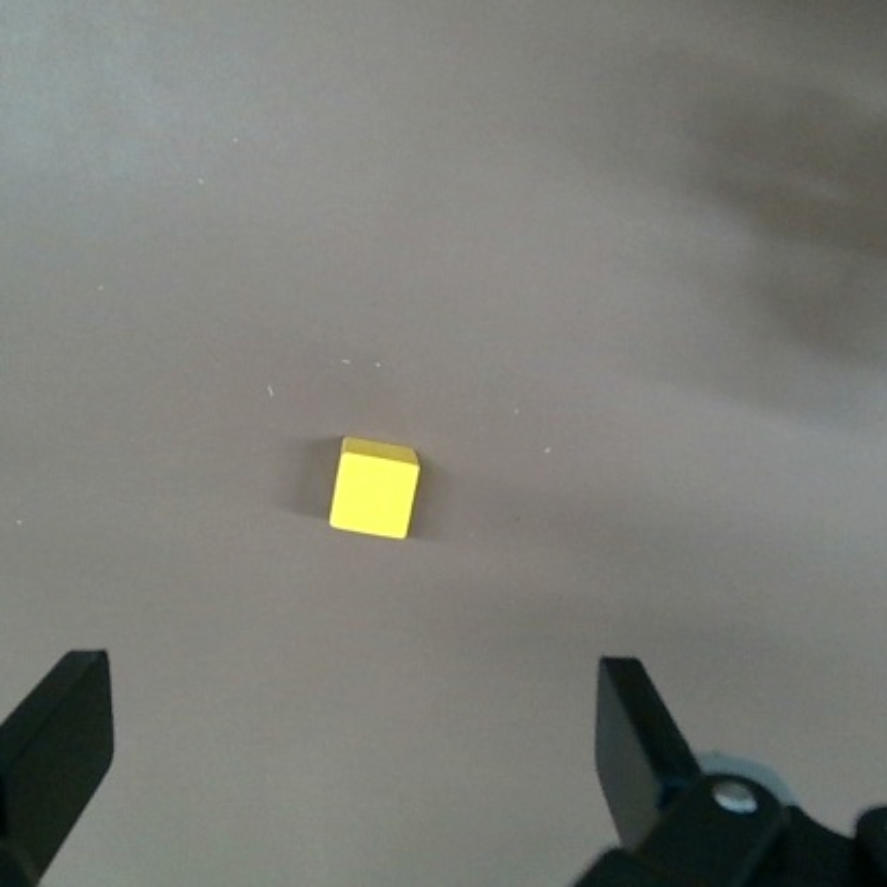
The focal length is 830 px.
> How far the fingers are from the block at x=378, y=487?
The gap between the jaw tips and the block at x=378, y=487 is about 0.360 m.
